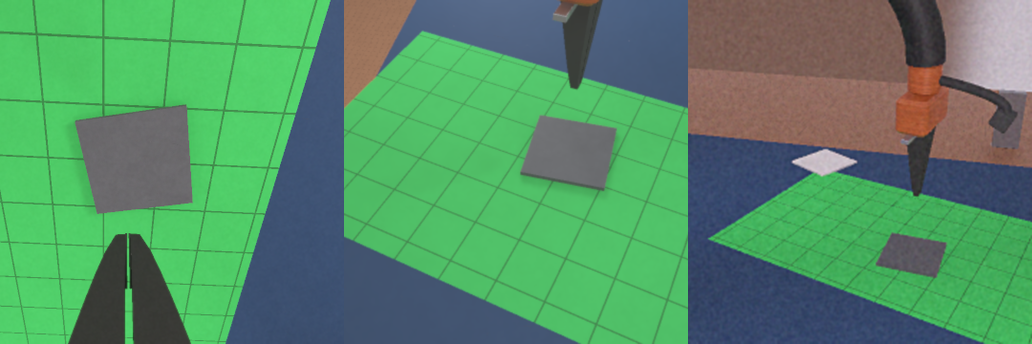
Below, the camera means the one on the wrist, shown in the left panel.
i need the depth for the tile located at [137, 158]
Around 9.9 in.
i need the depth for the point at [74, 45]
Around 8.2 in.
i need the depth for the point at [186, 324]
Around 14.5 in.
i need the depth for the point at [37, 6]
Around 7.6 in.
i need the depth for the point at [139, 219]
Around 11.3 in.
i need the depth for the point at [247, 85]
Around 9.5 in.
